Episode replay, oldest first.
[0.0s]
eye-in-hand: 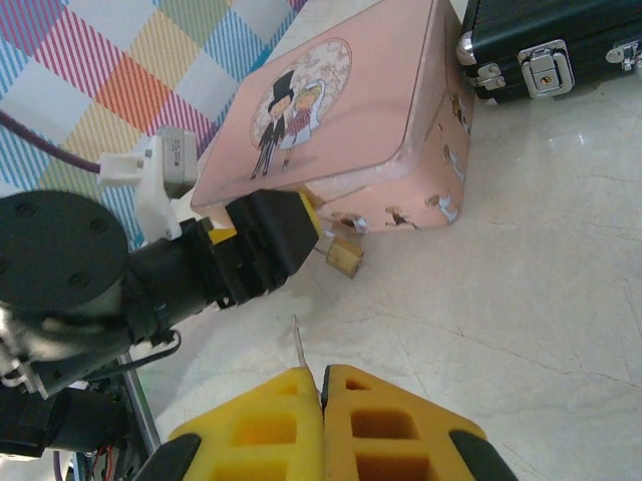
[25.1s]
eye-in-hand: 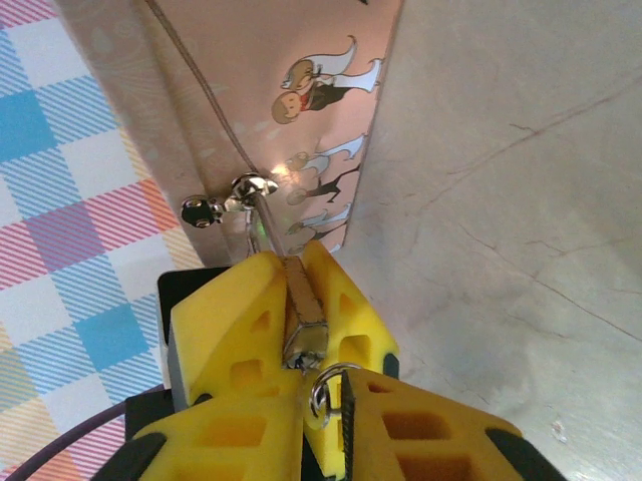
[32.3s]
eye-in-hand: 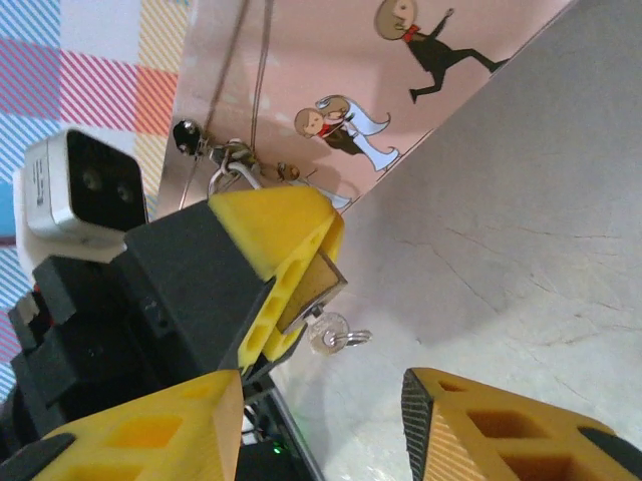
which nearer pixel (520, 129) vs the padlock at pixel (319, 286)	The padlock at pixel (319, 286)
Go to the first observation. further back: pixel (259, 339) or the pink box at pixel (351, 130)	Pixel (259, 339)
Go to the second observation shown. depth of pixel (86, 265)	24.3 in
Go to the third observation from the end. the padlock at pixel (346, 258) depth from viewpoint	12.7 in
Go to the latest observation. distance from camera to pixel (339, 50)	4.9 in
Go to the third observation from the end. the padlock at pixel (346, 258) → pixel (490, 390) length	5.6 in
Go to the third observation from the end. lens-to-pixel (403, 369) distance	10.5 in
